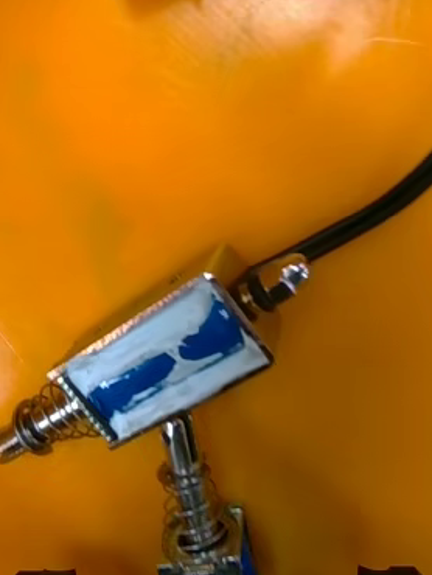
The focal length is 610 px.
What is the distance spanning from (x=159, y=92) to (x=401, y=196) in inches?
1.50

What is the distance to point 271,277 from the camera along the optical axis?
0.272ft

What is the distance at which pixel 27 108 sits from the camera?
9.2cm

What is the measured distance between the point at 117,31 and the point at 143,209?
0.083 feet

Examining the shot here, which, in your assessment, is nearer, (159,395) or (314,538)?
(159,395)

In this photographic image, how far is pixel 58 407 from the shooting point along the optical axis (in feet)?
0.305

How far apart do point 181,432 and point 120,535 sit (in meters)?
0.031

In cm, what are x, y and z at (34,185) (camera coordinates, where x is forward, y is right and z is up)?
(9.5, -2.8, 1.6)

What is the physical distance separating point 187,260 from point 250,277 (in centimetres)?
1.4

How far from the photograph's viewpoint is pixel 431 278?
9.2 centimetres

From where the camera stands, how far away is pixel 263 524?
10.6 cm

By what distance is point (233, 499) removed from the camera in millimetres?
105

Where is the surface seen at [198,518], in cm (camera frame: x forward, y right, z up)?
(9.6, -0.3, -3.7)

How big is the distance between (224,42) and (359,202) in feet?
0.098

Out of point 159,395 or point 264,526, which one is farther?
point 264,526

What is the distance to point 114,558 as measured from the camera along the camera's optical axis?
11.2cm

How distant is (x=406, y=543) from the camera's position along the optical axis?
104 millimetres

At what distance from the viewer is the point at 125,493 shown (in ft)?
0.353

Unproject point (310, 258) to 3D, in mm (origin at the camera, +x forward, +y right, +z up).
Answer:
(91, 14, 4)

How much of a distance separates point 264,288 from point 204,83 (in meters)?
0.031
